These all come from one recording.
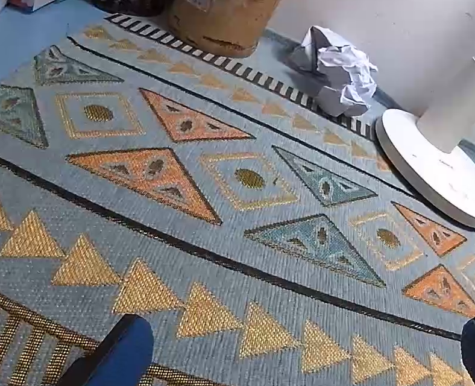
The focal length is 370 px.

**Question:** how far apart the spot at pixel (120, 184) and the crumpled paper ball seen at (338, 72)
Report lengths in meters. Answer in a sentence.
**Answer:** The spot at pixel (120, 184) and the crumpled paper ball seen at (338, 72) sit about 0.217m from each other.

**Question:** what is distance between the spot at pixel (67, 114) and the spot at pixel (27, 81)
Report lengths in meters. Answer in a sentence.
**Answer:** Taking depth into account, the spot at pixel (67, 114) and the spot at pixel (27, 81) are 0.044m apart.

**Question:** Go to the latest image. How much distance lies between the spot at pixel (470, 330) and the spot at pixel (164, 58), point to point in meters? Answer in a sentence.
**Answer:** Taking depth into account, the spot at pixel (470, 330) and the spot at pixel (164, 58) are 0.276m apart.

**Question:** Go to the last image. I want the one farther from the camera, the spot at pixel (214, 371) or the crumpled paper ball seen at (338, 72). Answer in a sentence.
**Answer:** Between the crumpled paper ball seen at (338, 72) and the spot at pixel (214, 371), the one that lies farther from the camera is the crumpled paper ball seen at (338, 72).

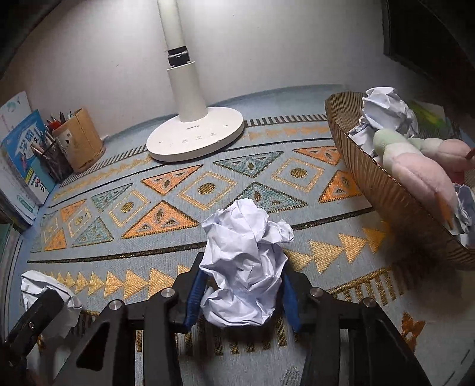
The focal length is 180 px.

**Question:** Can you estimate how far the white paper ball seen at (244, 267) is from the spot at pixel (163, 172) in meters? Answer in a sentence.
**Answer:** The Euclidean distance from the spot at pixel (163, 172) to the white paper ball seen at (244, 267) measures 0.182m.

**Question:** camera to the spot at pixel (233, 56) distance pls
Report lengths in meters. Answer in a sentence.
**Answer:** The spot at pixel (233, 56) appears at a camera distance of 0.255m.

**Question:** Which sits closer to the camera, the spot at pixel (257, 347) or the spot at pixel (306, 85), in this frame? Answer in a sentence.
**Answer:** From the camera's viewpoint, the closer of the spot at pixel (257, 347) and the spot at pixel (306, 85) is the spot at pixel (257, 347).

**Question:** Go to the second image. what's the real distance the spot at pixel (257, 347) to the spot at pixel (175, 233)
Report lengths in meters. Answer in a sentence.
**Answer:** Going straight from the spot at pixel (257, 347) to the spot at pixel (175, 233) covers 0.117m.

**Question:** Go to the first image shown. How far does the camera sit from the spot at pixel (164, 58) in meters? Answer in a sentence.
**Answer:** The range from the camera to the spot at pixel (164, 58) is 0.282m.

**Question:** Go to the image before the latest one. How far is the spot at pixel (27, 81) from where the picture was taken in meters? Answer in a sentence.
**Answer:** The estimated depth of the spot at pixel (27, 81) from the camera is 0.201m.

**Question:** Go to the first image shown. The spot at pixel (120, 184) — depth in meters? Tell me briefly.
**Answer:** The spot at pixel (120, 184) sits 0.176m from the camera.

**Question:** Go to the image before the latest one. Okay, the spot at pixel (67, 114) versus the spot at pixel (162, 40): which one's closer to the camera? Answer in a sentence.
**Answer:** Of the spot at pixel (67, 114) and the spot at pixel (162, 40), the shallower in depth is the spot at pixel (67, 114).

